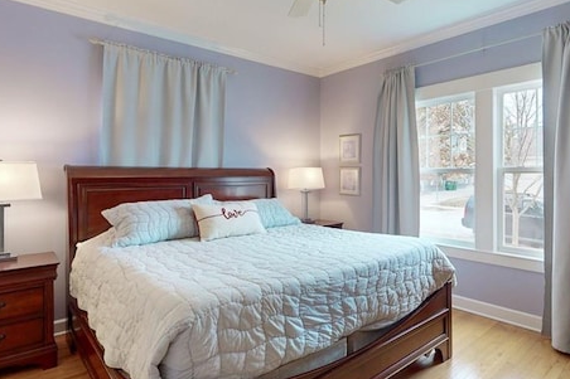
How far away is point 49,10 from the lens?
286cm

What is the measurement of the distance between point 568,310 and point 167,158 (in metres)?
3.41

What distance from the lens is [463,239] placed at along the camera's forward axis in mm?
3395

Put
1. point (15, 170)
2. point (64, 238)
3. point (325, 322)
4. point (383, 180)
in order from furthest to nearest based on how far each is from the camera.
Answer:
point (383, 180), point (64, 238), point (15, 170), point (325, 322)

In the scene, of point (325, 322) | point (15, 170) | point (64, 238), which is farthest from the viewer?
point (64, 238)

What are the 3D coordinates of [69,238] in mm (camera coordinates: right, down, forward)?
(-1600, 361, 2841)

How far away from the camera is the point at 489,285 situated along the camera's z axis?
313cm

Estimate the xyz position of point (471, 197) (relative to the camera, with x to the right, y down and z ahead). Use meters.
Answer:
(1.77, 0.07, 3.30)

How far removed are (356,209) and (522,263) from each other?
1.83 meters

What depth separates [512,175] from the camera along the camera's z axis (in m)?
2.99

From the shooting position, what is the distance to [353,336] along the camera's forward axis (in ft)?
6.17

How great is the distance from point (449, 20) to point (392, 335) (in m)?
2.68

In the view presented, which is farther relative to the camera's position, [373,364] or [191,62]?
[191,62]

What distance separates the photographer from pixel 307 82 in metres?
4.57

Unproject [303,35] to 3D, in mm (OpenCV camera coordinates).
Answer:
(189, -1523, 3484)

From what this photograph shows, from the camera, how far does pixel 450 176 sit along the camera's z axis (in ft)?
11.4

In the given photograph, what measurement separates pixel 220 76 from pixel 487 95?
8.41 feet

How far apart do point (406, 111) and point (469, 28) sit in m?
0.92

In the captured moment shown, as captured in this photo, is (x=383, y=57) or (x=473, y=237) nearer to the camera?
(x=473, y=237)

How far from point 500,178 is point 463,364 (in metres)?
1.59

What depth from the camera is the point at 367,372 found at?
1.91 m

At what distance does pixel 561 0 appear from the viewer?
8.28 ft

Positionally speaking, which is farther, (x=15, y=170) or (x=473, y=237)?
(x=473, y=237)
